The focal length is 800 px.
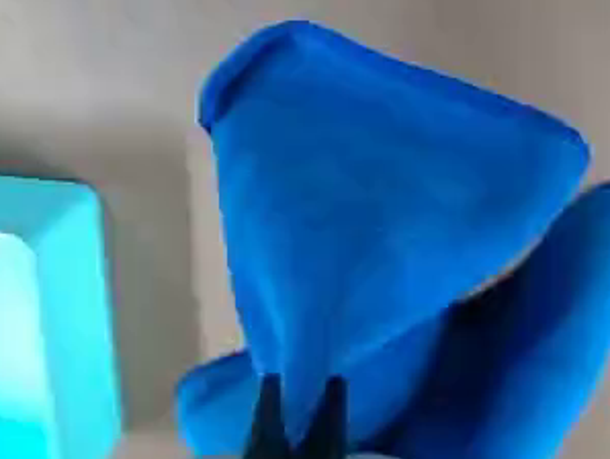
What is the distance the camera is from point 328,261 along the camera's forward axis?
0.161 metres

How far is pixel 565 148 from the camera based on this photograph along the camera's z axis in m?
0.174

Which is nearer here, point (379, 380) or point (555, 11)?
point (379, 380)

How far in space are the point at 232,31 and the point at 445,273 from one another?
1.213 ft

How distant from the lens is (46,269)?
0.518m

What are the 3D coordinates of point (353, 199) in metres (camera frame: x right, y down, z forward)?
(0.010, -0.007, 0.168)

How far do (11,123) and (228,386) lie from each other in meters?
0.445

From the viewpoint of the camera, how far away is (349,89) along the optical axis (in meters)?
0.185

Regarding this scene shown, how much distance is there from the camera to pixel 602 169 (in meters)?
0.476

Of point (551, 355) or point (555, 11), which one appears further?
point (555, 11)

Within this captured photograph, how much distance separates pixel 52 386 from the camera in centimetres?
54.4

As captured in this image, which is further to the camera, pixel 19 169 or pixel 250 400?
pixel 19 169

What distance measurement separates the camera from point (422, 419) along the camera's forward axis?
0.577 feet

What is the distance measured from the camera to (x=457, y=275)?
16.2 centimetres

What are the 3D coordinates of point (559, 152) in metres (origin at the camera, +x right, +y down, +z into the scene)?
(0.057, -0.017, 0.173)

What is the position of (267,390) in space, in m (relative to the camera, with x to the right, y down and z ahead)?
(-0.007, 0.029, 0.149)

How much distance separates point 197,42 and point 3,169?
18.7cm

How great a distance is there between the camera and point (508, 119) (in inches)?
7.01

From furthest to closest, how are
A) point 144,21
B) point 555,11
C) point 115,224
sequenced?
point 115,224 → point 144,21 → point 555,11

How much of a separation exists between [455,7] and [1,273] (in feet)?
1.299

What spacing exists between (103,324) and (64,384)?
0.062 m

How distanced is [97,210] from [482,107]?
17.30 inches

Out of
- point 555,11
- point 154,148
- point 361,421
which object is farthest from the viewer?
point 154,148
